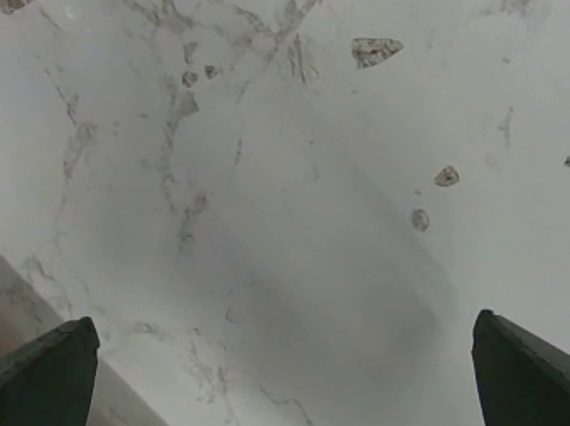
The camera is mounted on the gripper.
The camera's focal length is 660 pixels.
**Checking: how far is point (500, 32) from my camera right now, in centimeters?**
Approximately 14.5 centimeters.

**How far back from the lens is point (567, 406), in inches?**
The depth is 3.8 inches.

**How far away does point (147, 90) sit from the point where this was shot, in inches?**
Estimated at 6.3 inches.

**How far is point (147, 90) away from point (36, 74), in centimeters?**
Looks like 2.9 centimeters.

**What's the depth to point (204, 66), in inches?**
6.2 inches from the camera.

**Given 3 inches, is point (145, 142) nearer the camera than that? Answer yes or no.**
no

